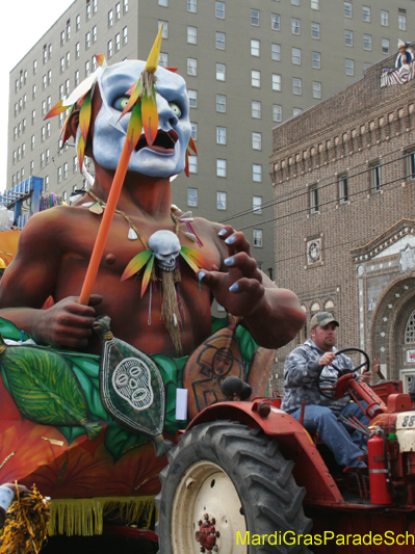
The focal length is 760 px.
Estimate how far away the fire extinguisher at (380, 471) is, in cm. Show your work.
Edge pixels: (376, 428), (381, 504)
Real size ≈ 37.4 cm
Apparent size = sqrt((381 - 376)^2 + (504 - 428)^2) = 76 px
Depth = focal length * real size / apparent size = 760 * 37.4 / 76 = 374.0 cm
